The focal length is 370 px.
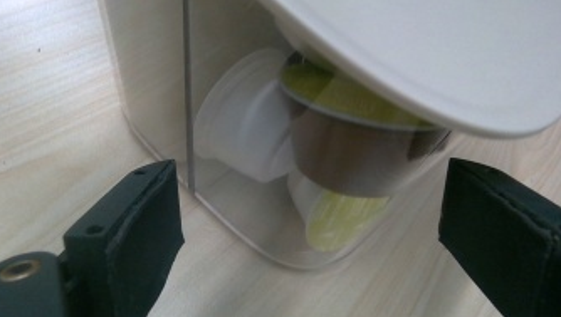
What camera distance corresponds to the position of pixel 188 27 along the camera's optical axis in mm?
100

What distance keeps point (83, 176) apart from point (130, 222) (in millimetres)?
115

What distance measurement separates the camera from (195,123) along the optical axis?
0.128m

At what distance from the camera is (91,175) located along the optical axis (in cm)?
16.9

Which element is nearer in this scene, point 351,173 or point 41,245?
point 351,173

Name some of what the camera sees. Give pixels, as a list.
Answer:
- lid (424,32)

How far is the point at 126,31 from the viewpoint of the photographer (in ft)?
0.424

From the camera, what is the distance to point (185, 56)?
108 mm

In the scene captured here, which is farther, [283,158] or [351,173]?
[283,158]

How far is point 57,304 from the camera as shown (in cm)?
5.5

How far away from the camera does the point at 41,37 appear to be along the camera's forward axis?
21.5 cm

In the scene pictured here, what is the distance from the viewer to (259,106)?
12.3 cm

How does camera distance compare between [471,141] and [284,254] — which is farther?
[471,141]

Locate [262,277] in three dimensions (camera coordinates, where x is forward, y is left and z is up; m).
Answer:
(0.158, 0.008, -0.052)

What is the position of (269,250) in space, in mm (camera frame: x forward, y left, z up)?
(161, 5, -41)

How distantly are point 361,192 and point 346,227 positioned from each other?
5.0 centimetres

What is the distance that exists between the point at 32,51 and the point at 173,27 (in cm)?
15.5

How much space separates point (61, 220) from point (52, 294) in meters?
0.113
